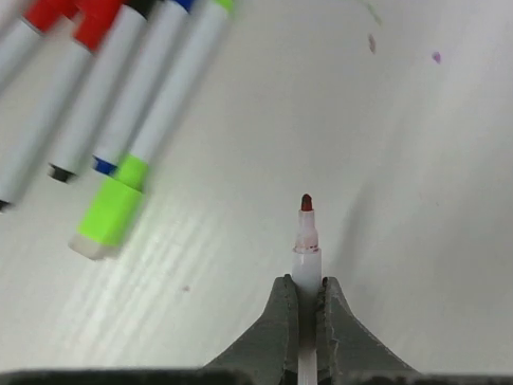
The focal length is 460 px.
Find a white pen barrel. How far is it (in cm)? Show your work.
Location: (85, 117)
Edges: (62, 169), (132, 9)
Span in the image = sqrt((132 - 62)^2 + (169 - 9)^2) = 175 px
Actual span: about 6.7 cm
Distance = focal length * actual span / span in the image = 460 * 6.7 / 175 = 17.6 cm
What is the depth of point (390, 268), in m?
0.181
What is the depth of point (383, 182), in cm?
18.2
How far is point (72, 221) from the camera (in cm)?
18.0
